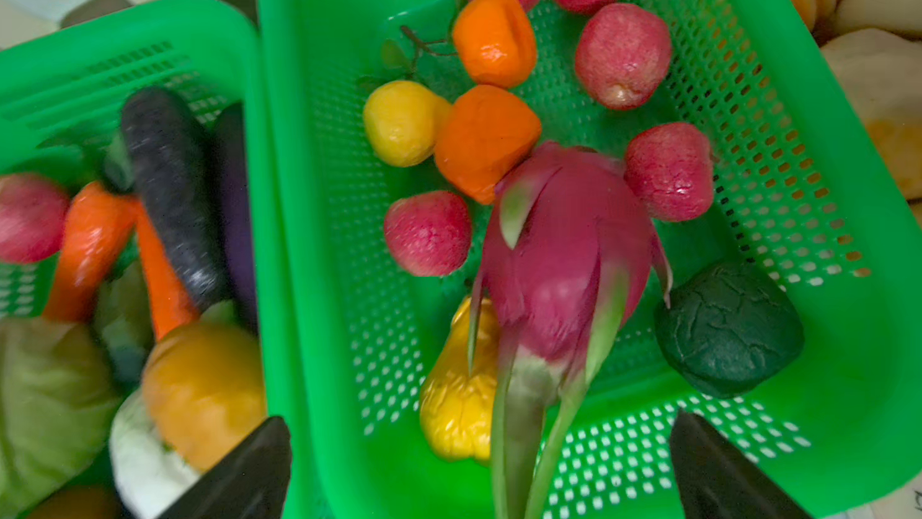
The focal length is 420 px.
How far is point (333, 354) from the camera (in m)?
0.189
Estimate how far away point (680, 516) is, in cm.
15.7
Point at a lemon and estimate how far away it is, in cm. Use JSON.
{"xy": [408, 112], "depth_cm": 26.3}
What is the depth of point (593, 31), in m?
0.263
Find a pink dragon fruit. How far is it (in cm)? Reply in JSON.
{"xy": [573, 247], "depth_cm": 18.8}
